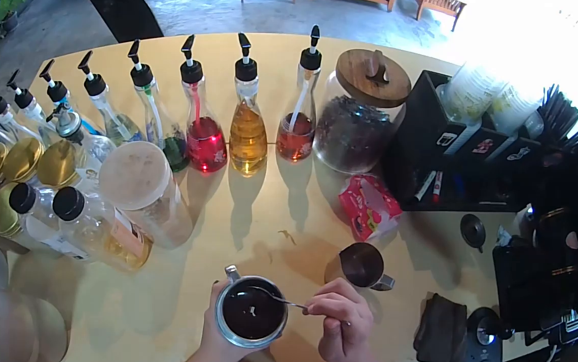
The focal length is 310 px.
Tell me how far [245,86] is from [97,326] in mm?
465

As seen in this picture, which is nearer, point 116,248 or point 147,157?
point 147,157

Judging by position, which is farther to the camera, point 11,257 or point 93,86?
point 11,257

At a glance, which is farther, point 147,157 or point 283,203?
point 283,203

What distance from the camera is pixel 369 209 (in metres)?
0.523

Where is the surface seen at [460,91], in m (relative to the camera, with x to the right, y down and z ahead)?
(0.259, -0.143, 0.405)

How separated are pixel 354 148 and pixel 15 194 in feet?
1.784

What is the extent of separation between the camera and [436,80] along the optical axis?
0.461 m

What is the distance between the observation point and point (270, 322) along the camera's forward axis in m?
0.332

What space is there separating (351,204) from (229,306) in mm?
321

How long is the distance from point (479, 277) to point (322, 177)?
0.406 m

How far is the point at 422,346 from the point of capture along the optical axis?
48.5 cm

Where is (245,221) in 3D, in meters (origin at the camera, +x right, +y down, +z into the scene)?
(-0.078, 0.072, 0.553)

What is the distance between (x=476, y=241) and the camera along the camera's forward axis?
59.8 cm

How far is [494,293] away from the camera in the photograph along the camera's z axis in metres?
0.553

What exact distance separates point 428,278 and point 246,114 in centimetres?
45.0

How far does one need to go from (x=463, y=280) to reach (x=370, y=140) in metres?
0.344

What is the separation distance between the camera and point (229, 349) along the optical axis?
1.131 feet

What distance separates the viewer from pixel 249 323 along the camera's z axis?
13.01 inches

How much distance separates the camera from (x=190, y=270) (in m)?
0.499

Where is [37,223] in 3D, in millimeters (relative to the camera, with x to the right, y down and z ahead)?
(-362, 46, 342)
